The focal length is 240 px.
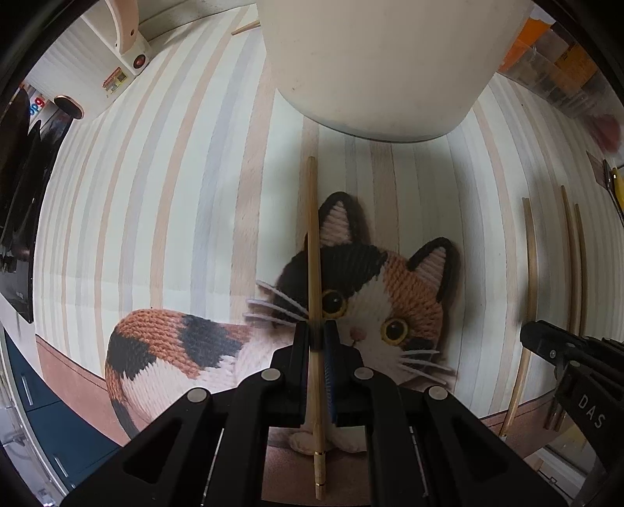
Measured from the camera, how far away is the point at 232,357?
0.454ft

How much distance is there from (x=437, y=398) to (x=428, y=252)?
9.8 centimetres

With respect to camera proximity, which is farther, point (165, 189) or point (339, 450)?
point (165, 189)

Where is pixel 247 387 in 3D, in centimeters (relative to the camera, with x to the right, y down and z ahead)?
(-2.1, 3.9, 6.8)

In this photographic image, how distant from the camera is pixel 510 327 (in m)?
0.132

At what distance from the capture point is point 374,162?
145 mm

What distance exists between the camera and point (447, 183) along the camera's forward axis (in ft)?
0.469

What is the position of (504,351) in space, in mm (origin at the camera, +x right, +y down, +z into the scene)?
(147, 66, 130)

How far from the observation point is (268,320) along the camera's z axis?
5.45 inches

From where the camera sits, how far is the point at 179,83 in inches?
6.43

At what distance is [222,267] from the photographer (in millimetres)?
144

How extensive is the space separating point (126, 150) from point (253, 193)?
6.15 inches

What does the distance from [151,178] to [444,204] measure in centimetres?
22.4

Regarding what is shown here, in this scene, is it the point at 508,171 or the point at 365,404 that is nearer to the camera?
the point at 365,404

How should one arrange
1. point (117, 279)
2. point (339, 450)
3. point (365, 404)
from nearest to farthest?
point (365, 404)
point (339, 450)
point (117, 279)

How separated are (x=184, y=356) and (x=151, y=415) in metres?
0.080

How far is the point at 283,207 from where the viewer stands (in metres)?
0.146

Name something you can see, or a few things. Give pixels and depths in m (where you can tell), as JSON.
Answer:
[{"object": "white round holder", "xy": [382, 58]}, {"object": "wooden chopstick", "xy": [312, 242], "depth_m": 0.139}, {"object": "striped mat", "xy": [155, 194], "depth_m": 0.152}, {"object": "white appliance", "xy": [124, 42]}, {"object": "clear container", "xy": [565, 70]}]
